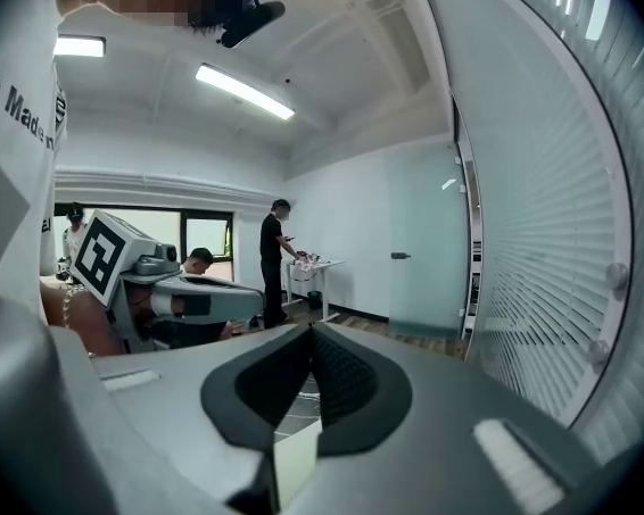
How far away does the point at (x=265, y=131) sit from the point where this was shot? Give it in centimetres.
Estimated at 256.5 centimetres.
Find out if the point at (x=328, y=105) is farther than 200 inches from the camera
No
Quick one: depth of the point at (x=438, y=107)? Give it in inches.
About 59.0 inches from the camera.
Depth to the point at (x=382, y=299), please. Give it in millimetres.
About 2267 millimetres from the camera.
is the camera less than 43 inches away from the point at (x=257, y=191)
No
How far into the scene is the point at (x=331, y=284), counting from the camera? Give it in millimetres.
The depth is 2797 millimetres.
